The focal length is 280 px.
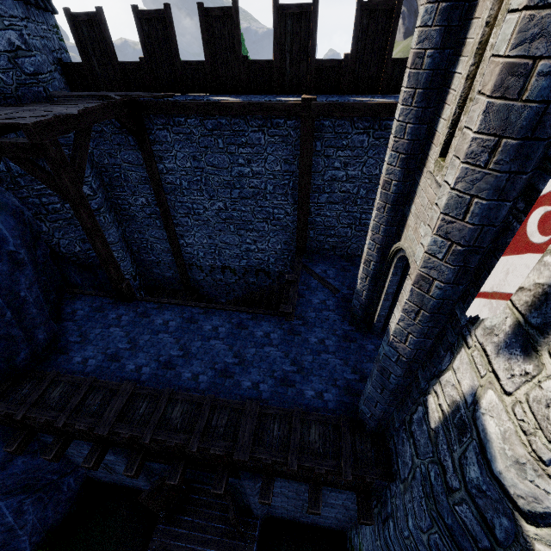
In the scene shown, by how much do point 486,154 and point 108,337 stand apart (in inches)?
346

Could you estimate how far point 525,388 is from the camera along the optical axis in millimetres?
2266

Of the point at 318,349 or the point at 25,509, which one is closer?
the point at 318,349

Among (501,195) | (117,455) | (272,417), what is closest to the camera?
(501,195)

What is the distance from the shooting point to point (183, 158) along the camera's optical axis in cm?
902

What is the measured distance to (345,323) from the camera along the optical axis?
7922mm

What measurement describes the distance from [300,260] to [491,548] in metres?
8.18

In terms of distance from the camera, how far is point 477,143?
2.30 m

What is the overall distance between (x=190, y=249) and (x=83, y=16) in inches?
295

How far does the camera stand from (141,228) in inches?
439

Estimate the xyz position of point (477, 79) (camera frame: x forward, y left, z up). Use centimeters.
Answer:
(307, -225, 218)

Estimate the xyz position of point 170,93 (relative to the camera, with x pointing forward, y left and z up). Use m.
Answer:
(7.92, 3.03, 5.23)

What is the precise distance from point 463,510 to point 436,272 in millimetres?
2622

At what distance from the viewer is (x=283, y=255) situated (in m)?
10.9

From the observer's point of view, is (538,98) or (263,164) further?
(263,164)

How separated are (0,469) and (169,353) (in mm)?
5334

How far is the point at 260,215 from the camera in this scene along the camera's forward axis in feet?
32.5

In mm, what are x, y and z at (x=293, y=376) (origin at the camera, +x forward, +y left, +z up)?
(6680, -428, -2453)

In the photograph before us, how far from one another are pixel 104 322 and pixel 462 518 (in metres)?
8.80

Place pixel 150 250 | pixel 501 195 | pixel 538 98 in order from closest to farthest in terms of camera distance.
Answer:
pixel 538 98 < pixel 501 195 < pixel 150 250

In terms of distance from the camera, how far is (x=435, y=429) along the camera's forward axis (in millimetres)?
3701

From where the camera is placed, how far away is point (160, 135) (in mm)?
8656

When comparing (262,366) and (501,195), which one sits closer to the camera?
(501,195)
